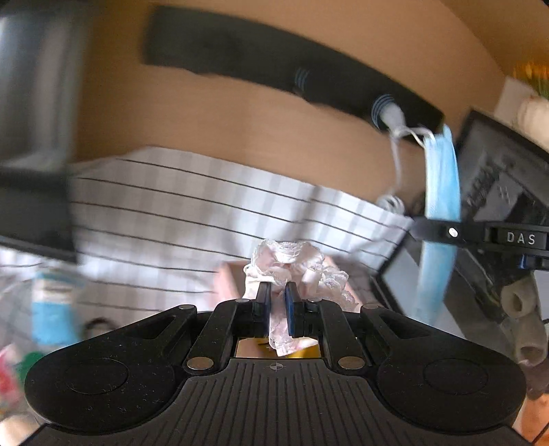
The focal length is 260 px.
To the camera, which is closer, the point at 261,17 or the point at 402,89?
the point at 261,17

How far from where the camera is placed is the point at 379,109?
1.060 ft

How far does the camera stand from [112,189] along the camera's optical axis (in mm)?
321

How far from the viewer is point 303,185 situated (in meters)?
0.389

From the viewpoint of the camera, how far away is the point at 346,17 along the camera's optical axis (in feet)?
0.859

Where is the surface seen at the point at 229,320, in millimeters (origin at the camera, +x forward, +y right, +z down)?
(83, -16, 32)

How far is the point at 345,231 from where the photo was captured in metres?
0.444

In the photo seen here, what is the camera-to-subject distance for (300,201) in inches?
15.58

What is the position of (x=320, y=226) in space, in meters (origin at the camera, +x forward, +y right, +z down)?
(0.440, 0.078, -0.001)

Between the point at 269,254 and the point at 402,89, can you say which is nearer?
the point at 269,254

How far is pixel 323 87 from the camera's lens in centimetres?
29.4

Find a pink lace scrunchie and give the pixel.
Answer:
(295, 268)

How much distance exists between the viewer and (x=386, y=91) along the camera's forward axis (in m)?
0.321

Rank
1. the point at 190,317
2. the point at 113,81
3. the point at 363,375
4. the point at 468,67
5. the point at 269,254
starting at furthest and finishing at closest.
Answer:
1. the point at 468,67
2. the point at 113,81
3. the point at 269,254
4. the point at 190,317
5. the point at 363,375

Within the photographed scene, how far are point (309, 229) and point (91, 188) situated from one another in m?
0.355

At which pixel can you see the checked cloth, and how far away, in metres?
(192, 206), 0.365 metres

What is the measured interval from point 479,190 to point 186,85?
0.467 meters

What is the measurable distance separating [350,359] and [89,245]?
0.379 m

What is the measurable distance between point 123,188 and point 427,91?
1.686ft
